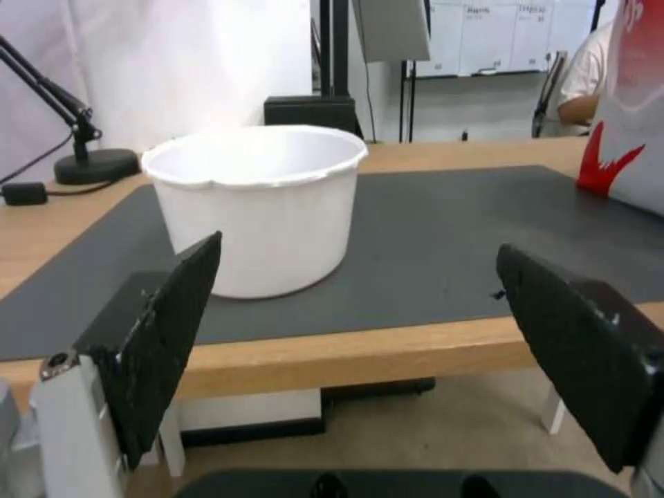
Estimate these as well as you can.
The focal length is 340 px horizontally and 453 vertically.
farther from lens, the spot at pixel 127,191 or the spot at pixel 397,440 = the spot at pixel 397,440
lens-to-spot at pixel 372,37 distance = 198 centimetres
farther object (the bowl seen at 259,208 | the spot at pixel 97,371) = the bowl seen at 259,208
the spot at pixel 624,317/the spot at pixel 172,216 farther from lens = the spot at pixel 172,216
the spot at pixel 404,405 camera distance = 126 centimetres
